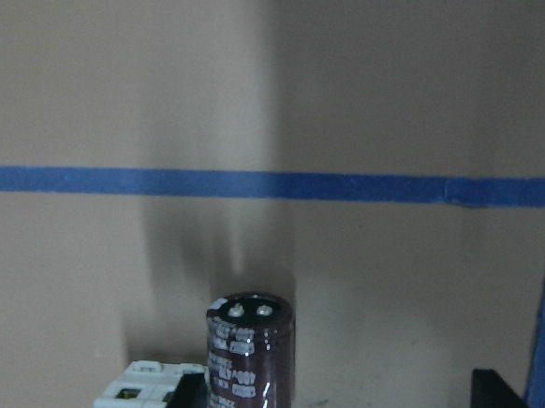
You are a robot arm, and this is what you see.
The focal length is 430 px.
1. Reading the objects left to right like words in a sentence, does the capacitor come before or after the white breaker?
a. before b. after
b.
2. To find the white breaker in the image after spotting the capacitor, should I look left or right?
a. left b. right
a.
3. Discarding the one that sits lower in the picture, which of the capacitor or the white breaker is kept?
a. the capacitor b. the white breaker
a.
